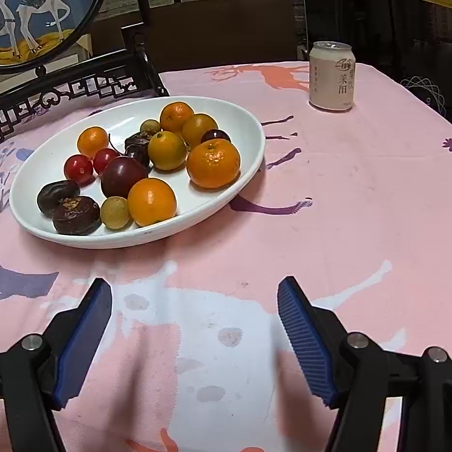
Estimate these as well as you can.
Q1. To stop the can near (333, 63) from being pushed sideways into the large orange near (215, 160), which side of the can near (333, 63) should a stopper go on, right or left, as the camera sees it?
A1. left

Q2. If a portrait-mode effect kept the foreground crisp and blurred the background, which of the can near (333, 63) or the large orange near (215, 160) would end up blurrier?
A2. the can

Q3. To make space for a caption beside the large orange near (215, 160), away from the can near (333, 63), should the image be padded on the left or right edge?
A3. left

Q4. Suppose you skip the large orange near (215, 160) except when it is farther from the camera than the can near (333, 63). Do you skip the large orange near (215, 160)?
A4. yes

